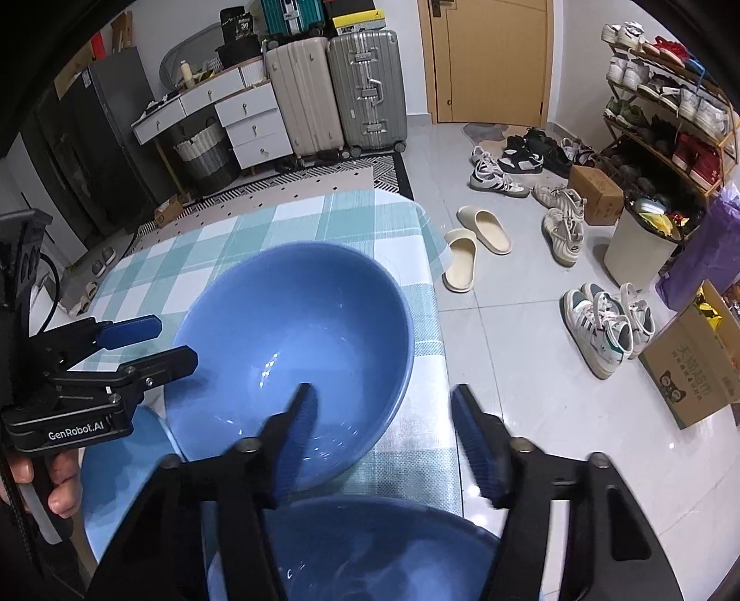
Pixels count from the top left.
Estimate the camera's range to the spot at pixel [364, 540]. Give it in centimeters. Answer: 11.6 cm
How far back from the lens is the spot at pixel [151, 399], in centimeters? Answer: 23.1 cm
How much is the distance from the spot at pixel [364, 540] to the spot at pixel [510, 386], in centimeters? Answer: 61.5 cm
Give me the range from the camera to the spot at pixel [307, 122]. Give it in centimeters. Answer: 120.3 cm
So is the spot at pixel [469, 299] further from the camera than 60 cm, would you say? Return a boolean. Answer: true
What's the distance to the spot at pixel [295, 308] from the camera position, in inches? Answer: 8.8 in
